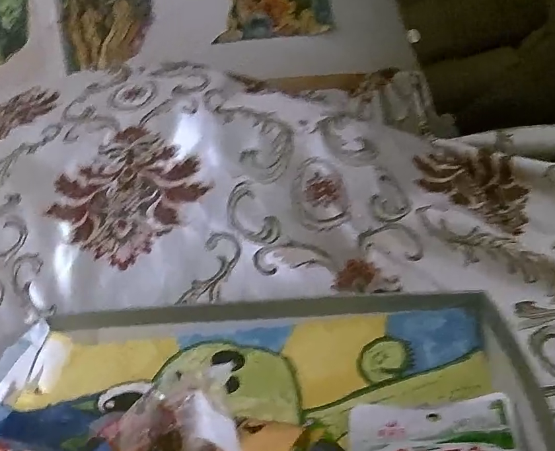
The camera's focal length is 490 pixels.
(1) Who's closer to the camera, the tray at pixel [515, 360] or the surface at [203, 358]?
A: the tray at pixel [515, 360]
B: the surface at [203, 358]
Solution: A
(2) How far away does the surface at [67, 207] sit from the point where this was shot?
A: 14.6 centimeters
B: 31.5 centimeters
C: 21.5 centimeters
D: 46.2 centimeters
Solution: D
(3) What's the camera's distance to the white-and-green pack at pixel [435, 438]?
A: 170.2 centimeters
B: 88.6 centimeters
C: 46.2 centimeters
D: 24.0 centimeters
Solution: D
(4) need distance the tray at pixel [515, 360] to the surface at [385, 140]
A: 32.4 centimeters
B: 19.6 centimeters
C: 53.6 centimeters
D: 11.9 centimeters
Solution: A
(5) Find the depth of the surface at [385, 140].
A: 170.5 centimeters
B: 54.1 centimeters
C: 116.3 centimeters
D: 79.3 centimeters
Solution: B
